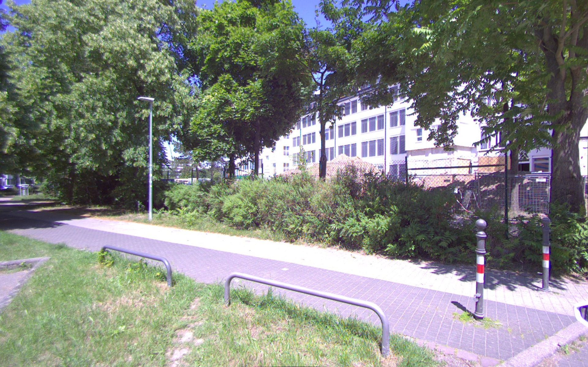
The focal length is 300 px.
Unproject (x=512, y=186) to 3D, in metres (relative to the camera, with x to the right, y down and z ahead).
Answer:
(9.77, 0.04, 13.62)

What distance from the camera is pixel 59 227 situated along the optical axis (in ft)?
30.9

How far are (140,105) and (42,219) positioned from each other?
5.46 metres

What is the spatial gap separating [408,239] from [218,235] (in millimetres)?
4980

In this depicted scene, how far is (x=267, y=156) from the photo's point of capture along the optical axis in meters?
78.4

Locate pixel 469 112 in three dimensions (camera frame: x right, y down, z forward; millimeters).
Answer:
(4174, -1694, 7259)

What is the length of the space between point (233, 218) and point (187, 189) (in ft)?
12.9

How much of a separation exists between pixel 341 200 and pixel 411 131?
3643 centimetres

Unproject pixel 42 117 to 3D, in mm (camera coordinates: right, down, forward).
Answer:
(-10035, -2595, 11939)

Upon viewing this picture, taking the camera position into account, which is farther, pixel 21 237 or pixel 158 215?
pixel 158 215

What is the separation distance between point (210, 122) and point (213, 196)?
2612 millimetres

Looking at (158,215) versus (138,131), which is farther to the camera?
(138,131)

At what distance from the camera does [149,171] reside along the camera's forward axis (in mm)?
13653

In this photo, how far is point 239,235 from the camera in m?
8.38

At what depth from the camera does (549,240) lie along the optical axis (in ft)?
16.2

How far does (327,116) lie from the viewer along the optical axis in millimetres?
9228

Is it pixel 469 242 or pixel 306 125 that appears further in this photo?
pixel 306 125

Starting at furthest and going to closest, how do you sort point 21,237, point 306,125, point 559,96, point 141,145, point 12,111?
point 306,125, point 141,145, point 12,111, point 21,237, point 559,96

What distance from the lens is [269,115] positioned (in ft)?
36.5

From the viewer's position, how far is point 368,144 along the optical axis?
52.7m

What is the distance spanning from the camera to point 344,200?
24.1 ft

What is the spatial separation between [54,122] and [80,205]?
5905mm

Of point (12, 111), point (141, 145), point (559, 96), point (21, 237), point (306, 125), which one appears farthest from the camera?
point (306, 125)
